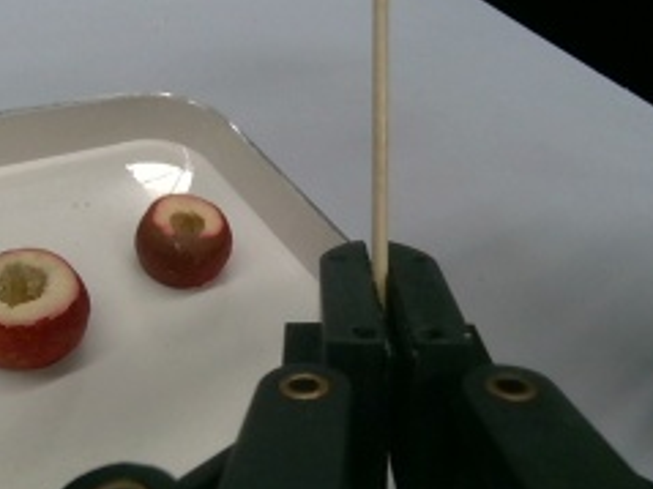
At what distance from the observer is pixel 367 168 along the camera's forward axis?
0.884ft

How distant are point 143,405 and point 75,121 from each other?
0.381ft

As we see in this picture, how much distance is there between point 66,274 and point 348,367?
0.343ft

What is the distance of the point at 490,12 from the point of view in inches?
18.66

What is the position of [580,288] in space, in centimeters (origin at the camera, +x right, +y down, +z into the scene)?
(10.4, 1.8, 24.4)

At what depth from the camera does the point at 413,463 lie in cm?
7.6

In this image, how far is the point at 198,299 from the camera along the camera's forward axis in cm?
18.5

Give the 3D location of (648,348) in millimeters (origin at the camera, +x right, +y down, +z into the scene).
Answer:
(123, 40, 228)

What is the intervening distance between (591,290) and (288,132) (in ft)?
0.484

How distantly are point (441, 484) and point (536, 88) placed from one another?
0.355 metres

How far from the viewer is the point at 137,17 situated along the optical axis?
0.317m

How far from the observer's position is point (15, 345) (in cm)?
14.1

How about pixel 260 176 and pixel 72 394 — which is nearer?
pixel 72 394

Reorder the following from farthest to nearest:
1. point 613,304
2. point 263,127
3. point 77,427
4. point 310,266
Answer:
point 263,127, point 613,304, point 310,266, point 77,427

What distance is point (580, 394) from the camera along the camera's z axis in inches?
7.91

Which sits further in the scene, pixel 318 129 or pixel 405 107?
pixel 405 107

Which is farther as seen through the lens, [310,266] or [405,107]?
[405,107]

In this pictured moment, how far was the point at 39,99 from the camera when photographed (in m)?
0.242

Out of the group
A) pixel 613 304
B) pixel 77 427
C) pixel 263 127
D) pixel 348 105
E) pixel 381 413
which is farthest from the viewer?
pixel 348 105

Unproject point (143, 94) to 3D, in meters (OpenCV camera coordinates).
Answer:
(-0.071, -0.058, 0.230)

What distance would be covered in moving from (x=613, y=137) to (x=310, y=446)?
356 mm

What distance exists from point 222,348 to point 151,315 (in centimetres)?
2.4

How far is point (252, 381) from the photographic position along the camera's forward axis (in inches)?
6.64
